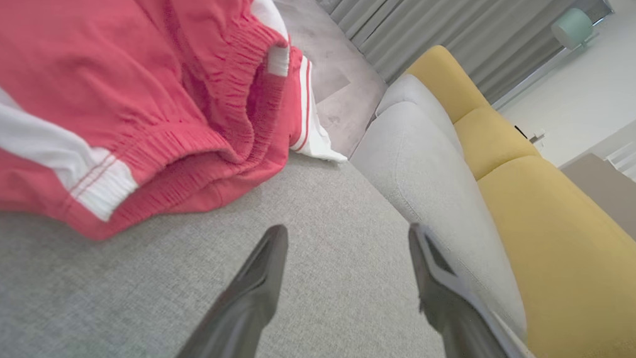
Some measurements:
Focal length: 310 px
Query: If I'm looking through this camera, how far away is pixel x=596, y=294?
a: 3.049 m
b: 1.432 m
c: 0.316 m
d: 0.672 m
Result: d: 0.672 m
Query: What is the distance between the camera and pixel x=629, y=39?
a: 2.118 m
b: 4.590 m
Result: a: 2.118 m
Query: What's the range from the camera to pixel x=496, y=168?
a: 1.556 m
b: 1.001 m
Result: a: 1.556 m
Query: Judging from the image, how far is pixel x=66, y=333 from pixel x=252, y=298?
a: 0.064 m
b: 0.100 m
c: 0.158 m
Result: b: 0.100 m
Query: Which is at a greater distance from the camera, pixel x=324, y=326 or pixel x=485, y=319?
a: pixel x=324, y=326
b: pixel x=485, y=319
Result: a: pixel x=324, y=326
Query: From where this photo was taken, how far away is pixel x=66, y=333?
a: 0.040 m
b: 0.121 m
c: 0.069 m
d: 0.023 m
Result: b: 0.121 m
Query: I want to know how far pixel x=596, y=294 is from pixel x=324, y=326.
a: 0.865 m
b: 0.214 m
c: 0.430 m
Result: a: 0.865 m
